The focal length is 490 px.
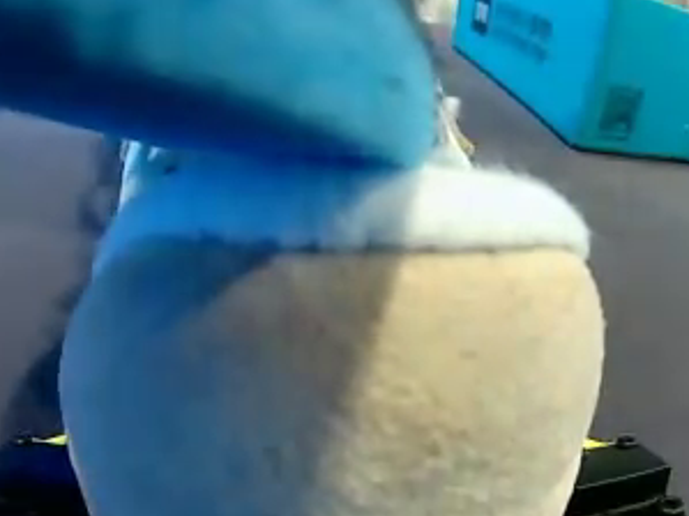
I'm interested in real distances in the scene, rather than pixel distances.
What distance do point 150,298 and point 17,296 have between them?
185 millimetres

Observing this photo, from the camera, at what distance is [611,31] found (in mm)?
302

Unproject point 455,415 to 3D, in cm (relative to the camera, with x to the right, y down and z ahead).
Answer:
(1.2, 1.7, 4.8)

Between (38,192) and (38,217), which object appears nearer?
(38,217)

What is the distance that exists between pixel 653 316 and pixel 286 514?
0.727ft

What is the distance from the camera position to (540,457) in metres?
0.05

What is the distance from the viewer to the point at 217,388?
4.6 centimetres

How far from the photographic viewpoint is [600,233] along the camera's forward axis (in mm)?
261

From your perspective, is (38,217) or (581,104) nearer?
(38,217)

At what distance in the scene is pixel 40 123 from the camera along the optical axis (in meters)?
0.34

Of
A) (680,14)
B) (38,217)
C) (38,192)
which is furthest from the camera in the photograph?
(680,14)

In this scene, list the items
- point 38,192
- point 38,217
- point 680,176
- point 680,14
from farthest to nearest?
point 680,176 > point 680,14 > point 38,192 > point 38,217

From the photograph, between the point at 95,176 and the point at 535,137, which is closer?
the point at 95,176

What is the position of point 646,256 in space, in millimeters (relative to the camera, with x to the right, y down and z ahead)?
(176, 1, 244)

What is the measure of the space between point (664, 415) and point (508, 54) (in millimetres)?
422

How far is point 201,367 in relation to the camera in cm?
4.6

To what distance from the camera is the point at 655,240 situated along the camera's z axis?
26.0 cm

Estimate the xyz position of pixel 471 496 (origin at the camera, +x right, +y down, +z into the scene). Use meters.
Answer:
(0.015, 0.028, 0.051)

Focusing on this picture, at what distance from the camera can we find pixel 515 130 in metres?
0.38

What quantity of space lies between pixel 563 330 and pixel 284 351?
0.03 metres

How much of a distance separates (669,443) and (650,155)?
0.32 m

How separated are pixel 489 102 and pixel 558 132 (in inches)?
3.30

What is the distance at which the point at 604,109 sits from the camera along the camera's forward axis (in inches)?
13.49
